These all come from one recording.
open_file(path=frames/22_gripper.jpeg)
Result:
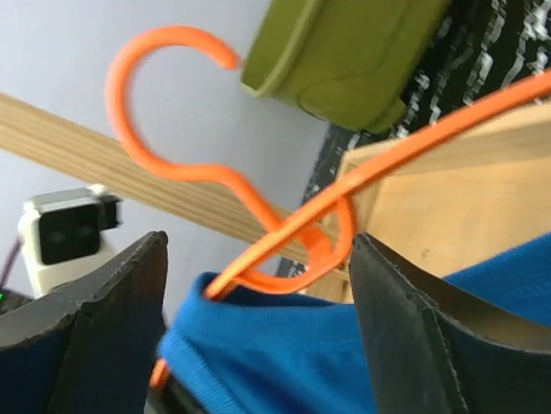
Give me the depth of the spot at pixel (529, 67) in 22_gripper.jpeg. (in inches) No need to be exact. 16 in
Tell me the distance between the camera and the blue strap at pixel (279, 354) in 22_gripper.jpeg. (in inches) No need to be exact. 8 in
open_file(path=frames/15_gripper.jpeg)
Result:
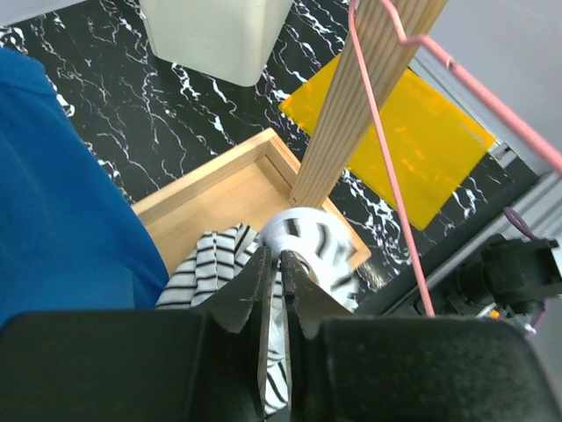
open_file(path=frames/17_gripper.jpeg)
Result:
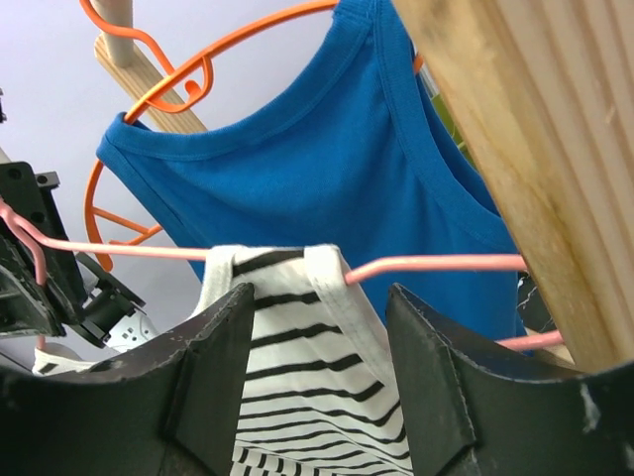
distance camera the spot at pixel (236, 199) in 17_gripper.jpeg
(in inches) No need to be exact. 13 in
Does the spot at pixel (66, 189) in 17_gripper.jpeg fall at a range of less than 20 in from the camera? no
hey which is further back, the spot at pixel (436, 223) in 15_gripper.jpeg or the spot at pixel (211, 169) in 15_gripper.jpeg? the spot at pixel (436, 223) in 15_gripper.jpeg
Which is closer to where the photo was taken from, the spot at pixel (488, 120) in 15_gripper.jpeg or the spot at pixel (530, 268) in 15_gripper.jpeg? the spot at pixel (530, 268) in 15_gripper.jpeg
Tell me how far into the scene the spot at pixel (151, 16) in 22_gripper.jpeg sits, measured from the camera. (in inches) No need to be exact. 28 in
